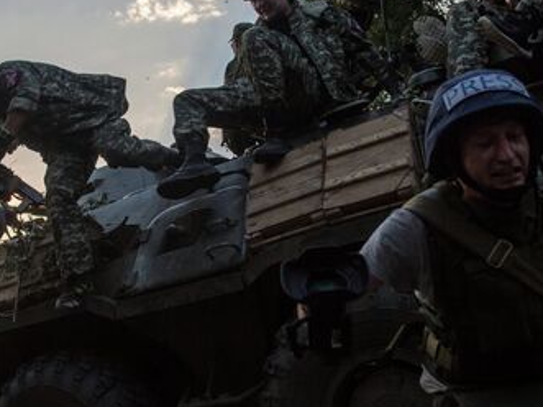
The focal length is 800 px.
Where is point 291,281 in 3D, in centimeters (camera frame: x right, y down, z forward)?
(5, 20, 212)

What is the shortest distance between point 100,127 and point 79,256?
1.00m

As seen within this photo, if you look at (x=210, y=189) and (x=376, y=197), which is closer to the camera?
(x=376, y=197)

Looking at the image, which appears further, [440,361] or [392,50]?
[392,50]

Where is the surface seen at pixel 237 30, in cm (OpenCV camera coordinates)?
(-27, -133, 618)

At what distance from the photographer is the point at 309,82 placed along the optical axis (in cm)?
464

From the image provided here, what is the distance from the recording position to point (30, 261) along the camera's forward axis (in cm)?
505

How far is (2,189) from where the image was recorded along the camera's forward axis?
582 cm

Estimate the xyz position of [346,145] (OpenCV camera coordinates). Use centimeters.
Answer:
(37, -29, 400)

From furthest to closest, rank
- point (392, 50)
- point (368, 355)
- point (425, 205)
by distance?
point (392, 50) > point (368, 355) > point (425, 205)

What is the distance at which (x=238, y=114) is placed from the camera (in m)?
4.74

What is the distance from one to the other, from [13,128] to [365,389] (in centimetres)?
284

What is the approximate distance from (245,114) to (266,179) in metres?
0.65

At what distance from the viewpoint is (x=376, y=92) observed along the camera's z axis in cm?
530

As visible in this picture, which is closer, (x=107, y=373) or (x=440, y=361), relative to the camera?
(x=440, y=361)

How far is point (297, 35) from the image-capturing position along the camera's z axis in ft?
15.9

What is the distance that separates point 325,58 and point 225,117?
0.68 metres

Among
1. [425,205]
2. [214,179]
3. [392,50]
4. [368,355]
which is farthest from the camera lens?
[392,50]

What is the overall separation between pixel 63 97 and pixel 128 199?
804 millimetres

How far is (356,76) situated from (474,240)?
311 cm

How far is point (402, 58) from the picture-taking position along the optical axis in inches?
207

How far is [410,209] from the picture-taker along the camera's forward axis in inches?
86.8

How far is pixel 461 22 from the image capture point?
3.84 m
